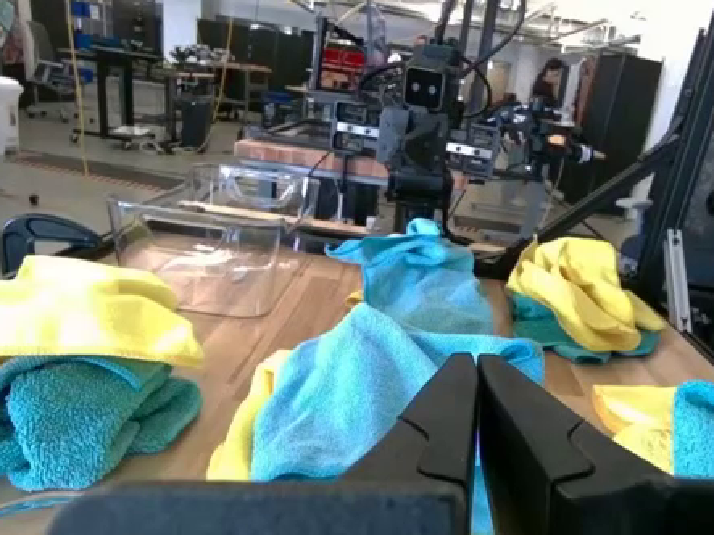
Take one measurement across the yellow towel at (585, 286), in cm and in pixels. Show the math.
True size ≈ 15.2 cm
Opposite edges: (532, 245), (637, 327)
Size in pixels = √((637 − 532)² + (327 − 245)²) = 133 px
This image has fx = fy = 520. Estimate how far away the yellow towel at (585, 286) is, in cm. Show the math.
Distance from the camera = focal length × true size / size in pixels = 520 × 15.2 / 133 = 59.4 cm
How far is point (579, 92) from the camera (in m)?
3.760
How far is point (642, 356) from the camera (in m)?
0.594
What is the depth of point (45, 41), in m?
4.127
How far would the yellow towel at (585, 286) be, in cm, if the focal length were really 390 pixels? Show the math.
Distance from the camera = focal length × true size / size in pixels = 390 × 15.2 / 133 = 44.6 cm
